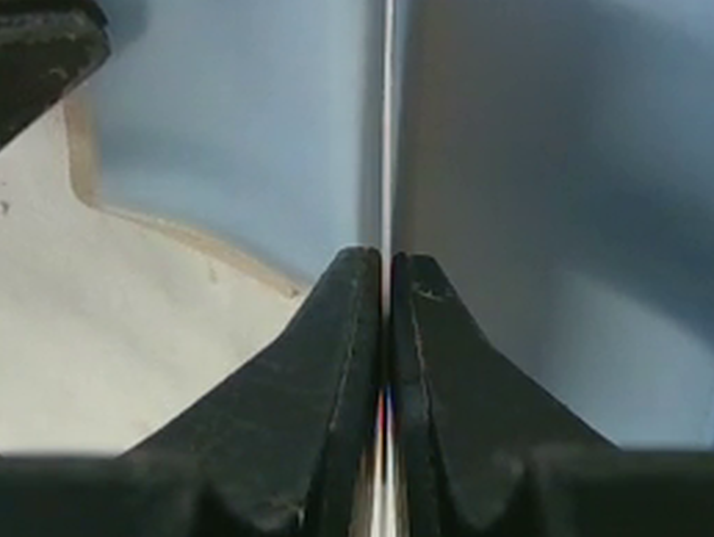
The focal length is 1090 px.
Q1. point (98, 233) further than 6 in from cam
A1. Yes.

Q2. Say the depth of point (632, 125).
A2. 5.7 in.

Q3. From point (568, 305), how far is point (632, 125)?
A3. 1.4 in.

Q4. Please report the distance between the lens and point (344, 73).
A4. 6.7 in.

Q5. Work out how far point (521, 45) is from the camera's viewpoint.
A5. 5.9 in.

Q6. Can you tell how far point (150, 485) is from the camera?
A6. 1.4 in.

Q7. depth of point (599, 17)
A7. 5.4 in.

